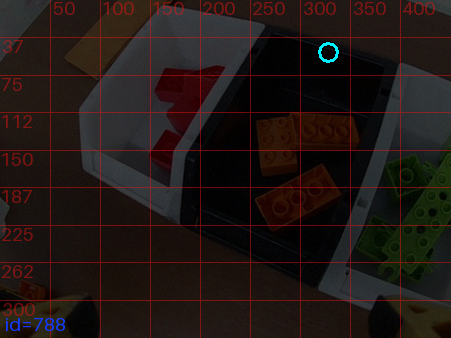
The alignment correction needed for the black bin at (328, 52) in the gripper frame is 6.9 centimetres right and 2.8 centimetres up.
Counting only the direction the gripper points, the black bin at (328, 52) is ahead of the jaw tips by 22.3 centimetres.
